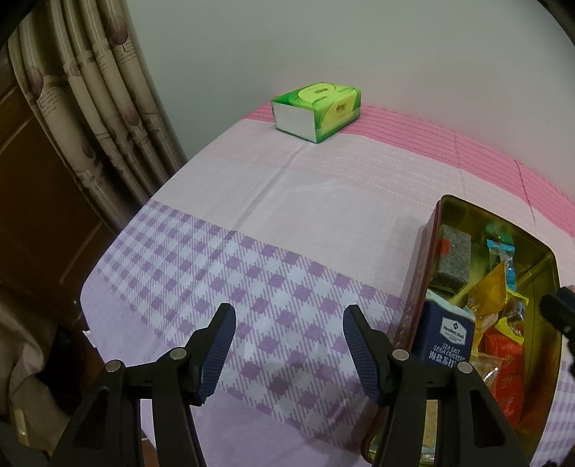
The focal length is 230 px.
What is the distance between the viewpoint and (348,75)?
1.307ft

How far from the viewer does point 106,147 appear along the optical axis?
588mm

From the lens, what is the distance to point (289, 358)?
0.169 m

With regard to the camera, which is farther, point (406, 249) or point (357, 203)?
point (357, 203)

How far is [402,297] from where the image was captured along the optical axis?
18.7 centimetres

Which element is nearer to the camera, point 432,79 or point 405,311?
point 405,311

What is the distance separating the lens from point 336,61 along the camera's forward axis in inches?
15.14

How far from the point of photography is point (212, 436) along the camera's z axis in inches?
5.11

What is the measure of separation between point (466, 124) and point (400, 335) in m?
0.444

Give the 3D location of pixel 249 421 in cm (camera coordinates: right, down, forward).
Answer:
(-3.1, 14.8, 13.8)

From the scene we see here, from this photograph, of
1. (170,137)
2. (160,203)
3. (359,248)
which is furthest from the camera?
(170,137)

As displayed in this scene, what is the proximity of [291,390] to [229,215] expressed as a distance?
0.201 m

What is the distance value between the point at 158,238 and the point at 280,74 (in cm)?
46.2

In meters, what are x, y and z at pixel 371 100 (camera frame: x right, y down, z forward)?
(0.178, -0.287, 0.419)

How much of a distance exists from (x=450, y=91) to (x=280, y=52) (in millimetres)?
374

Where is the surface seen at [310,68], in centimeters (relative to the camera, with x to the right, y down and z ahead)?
(4.9, -37.0, 42.4)

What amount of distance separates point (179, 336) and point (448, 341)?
0.749 ft

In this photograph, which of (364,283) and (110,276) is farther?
(110,276)

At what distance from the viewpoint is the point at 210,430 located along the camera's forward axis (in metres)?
0.133

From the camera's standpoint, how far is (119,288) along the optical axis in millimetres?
228

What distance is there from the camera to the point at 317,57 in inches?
15.53

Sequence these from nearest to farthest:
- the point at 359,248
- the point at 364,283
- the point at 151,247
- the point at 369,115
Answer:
the point at 364,283
the point at 359,248
the point at 151,247
the point at 369,115

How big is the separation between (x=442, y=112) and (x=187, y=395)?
0.540 m
